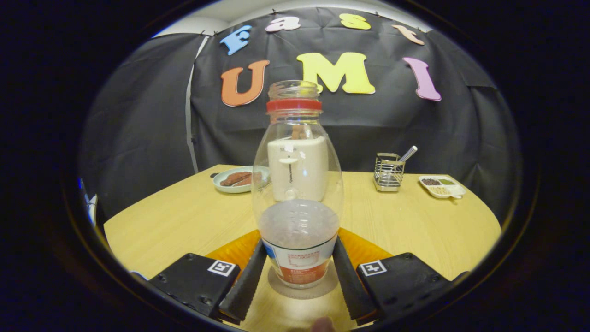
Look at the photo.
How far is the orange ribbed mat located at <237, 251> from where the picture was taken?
Depth: 9.2 centimetres.
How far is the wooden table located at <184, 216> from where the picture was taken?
Depth: 27.7 centimetres.
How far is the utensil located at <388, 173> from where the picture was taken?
Depth: 37.8 centimetres.
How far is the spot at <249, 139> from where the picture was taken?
Depth: 74.2 centimetres.
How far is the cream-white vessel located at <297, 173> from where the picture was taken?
Depth: 8.4 centimetres.
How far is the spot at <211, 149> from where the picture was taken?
Depth: 85.8 centimetres.
